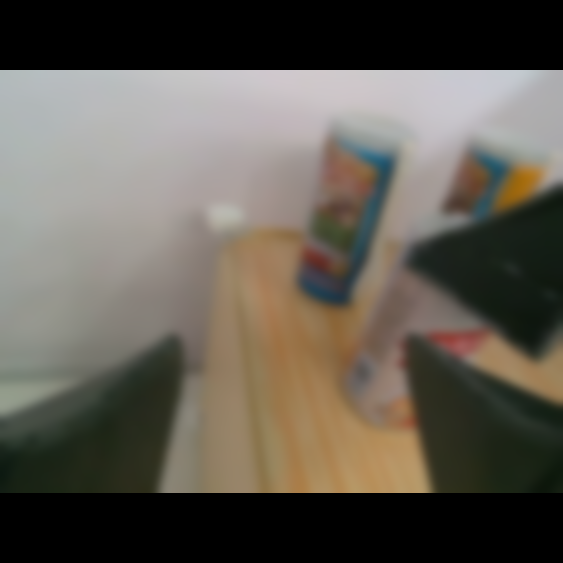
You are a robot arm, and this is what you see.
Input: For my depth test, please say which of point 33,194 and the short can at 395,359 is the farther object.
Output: point 33,194
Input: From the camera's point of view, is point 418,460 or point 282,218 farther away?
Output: point 282,218
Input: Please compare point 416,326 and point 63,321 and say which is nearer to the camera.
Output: point 416,326
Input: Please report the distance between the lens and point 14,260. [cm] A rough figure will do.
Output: 52 centimetres
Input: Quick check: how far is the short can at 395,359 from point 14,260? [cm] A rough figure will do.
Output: 48 centimetres
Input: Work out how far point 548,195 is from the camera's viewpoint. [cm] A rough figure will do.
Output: 16 centimetres
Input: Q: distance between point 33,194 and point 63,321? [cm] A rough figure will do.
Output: 18 centimetres
